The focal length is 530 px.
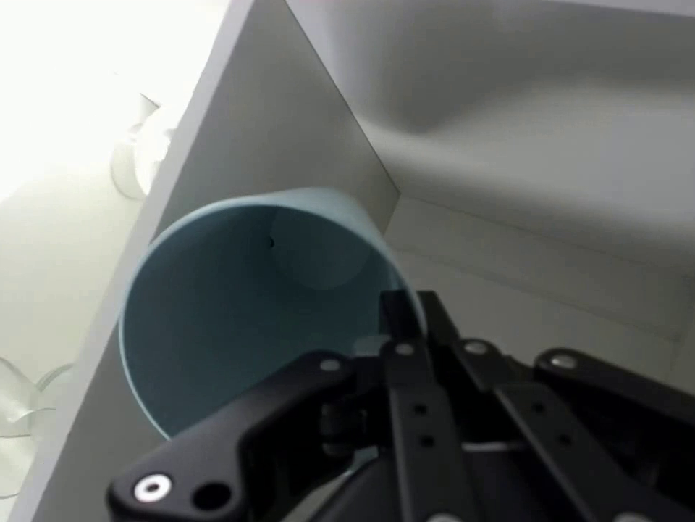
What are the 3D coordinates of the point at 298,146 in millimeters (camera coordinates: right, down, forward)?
(-28, -66, 304)

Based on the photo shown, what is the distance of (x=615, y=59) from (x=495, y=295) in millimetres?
276

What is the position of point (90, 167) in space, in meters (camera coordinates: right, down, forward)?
(-0.237, -0.086, 0.476)

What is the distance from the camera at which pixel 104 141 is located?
48.2 cm

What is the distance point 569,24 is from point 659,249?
0.24 metres

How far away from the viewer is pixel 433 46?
248 mm

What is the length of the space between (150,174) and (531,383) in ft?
1.16

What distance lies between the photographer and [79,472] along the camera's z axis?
222mm

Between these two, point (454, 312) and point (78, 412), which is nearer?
point (78, 412)

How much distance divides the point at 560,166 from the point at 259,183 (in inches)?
6.95

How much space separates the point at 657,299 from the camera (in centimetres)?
42.4

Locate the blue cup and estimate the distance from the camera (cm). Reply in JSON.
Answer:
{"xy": [253, 289], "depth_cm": 24.9}

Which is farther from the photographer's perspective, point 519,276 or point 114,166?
point 114,166

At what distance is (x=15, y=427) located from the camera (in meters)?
0.42

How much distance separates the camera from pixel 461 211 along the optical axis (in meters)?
0.47

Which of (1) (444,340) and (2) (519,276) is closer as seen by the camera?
(1) (444,340)

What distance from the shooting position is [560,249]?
45.3 centimetres

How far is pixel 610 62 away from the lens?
0.700 ft
